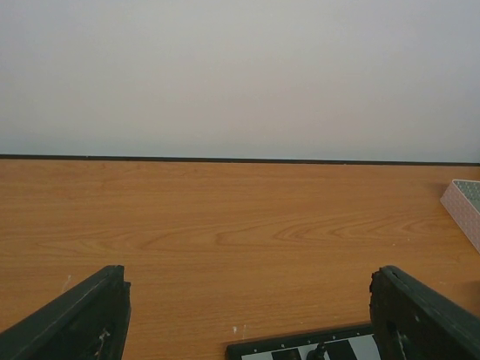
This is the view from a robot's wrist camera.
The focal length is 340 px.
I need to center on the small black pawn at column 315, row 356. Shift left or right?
right
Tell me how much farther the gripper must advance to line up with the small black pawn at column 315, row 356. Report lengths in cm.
17.1 cm
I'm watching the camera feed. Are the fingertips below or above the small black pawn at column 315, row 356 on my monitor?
above
